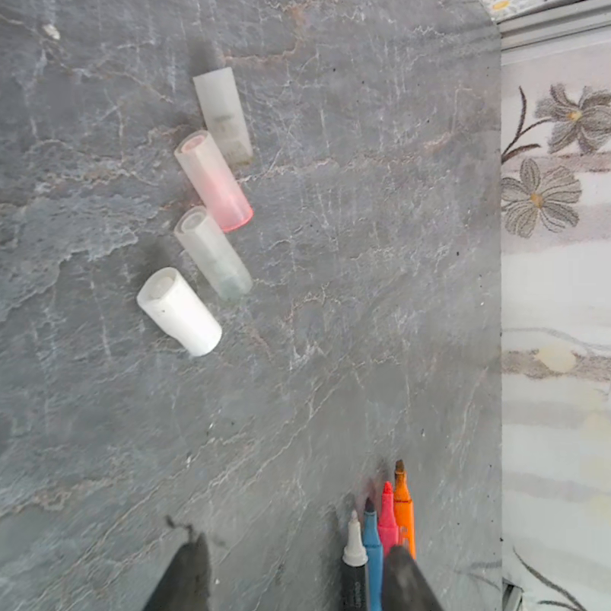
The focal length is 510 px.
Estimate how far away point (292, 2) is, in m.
0.255
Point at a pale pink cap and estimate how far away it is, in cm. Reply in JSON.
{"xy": [201, 157], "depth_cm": 18.7}
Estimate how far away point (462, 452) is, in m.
0.499
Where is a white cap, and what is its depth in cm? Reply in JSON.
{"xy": [170, 303], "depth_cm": 17.3}
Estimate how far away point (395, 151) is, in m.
0.361
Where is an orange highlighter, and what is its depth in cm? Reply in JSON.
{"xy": [404, 493], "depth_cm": 34.9}
